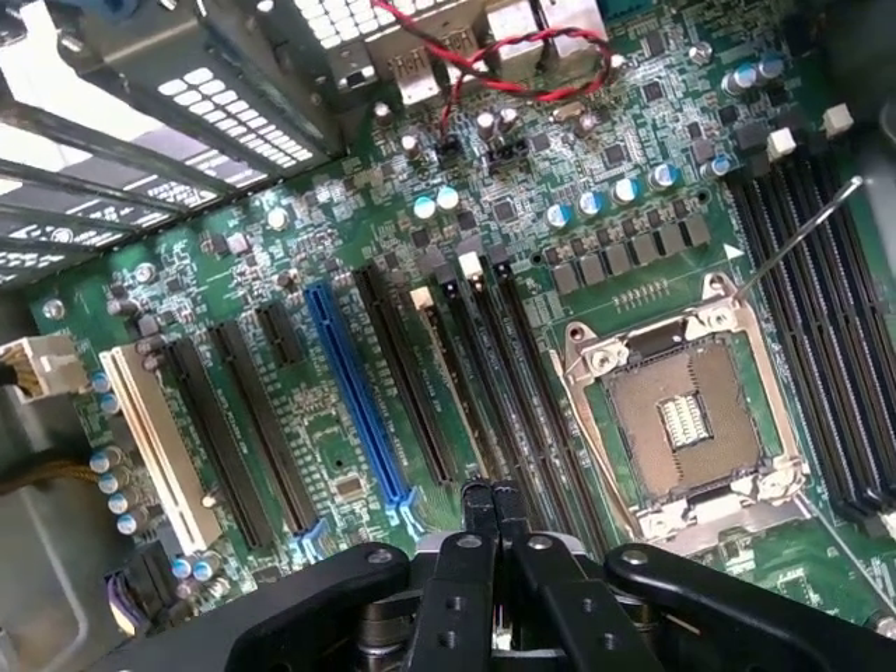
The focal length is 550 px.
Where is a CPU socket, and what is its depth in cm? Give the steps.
Position in the image: (686, 415)
Endpoints: (650, 325), (716, 520)
Size in the image = √((716 - 650)² + (520 - 325)²) = 206 px
Real size ≈ 8.0 cm
Distance = focal length × real size / size in the image = 550 × 8.0 / 206 = 21.4 cm
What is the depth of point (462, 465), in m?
0.221
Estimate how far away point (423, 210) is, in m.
0.203
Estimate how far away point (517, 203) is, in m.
0.210
